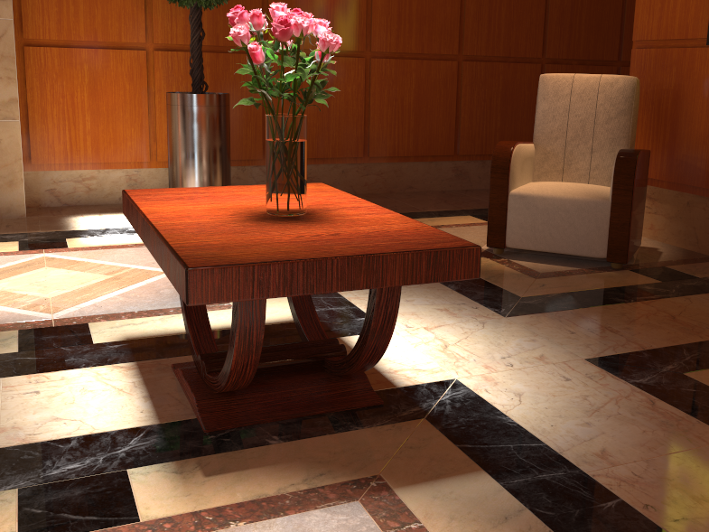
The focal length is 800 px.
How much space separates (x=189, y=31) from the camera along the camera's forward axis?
5.49m

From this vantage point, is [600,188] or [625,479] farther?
[600,188]

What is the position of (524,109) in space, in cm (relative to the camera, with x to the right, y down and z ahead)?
(143, -131, 662)

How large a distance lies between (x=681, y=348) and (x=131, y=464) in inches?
76.2

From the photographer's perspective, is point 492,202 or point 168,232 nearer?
point 168,232

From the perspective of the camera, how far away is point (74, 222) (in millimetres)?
4937

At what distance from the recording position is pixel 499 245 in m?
4.21

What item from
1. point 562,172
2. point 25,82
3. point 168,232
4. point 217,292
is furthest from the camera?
point 25,82

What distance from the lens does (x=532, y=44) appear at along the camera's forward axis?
6.51m

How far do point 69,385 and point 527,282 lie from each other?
211 cm

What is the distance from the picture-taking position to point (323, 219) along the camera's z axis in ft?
7.46

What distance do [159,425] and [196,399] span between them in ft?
0.40

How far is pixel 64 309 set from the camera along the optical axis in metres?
3.22

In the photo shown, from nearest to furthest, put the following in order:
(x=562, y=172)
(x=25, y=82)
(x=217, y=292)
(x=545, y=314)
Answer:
(x=217, y=292) < (x=545, y=314) < (x=562, y=172) < (x=25, y=82)

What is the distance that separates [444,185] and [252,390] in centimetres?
446

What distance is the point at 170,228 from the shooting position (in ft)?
6.96

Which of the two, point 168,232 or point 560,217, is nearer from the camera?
point 168,232

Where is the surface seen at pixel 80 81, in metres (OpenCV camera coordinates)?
(-1.80, -1.21, 5.31)

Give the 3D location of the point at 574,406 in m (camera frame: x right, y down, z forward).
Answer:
(0.65, 0.41, 2.35)

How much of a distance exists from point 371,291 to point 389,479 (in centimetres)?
47

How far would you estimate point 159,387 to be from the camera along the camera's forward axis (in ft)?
8.08

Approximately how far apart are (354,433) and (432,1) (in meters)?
4.69

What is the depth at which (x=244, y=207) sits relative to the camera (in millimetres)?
2453
